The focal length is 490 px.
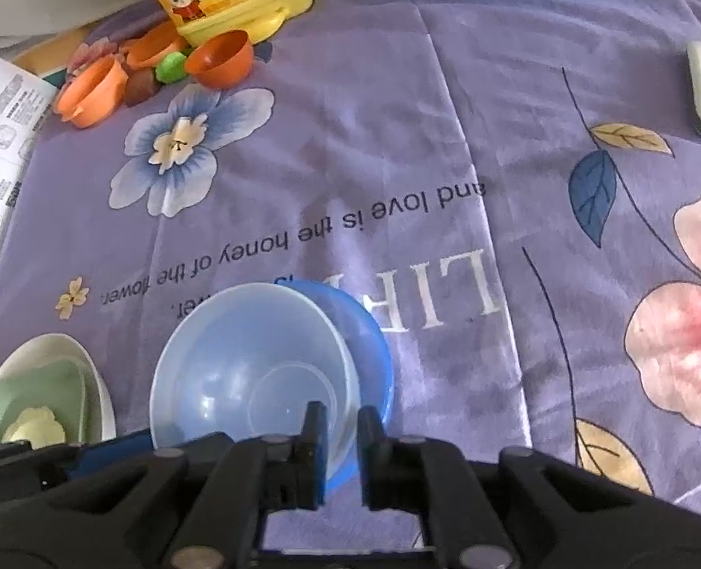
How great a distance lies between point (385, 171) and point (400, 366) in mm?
129

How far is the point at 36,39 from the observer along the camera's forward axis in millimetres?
550

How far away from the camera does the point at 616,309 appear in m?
0.213

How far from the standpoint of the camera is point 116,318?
0.323 meters

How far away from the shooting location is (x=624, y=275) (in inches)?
8.65

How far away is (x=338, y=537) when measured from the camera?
0.203 meters

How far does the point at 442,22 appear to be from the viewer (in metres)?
0.362

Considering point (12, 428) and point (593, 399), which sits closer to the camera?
point (593, 399)

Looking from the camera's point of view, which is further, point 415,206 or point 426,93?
point 426,93

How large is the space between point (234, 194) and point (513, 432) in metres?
0.244

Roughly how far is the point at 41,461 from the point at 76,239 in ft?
0.983

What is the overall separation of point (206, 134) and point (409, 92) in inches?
6.80

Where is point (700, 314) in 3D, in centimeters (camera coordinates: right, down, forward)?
(17.2, 1.3, 19.6)

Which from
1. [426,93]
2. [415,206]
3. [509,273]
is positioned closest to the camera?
[509,273]

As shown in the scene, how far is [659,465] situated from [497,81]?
26.2 centimetres

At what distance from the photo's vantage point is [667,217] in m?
0.223

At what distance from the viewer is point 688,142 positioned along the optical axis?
23.3cm

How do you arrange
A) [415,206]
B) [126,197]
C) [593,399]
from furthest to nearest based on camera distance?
[126,197], [415,206], [593,399]

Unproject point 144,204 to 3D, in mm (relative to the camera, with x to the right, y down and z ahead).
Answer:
(-169, -67, 376)

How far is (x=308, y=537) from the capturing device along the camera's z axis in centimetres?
20.7

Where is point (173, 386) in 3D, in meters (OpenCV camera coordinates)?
(-0.068, 0.039, 0.177)

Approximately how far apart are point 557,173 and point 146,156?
343 mm
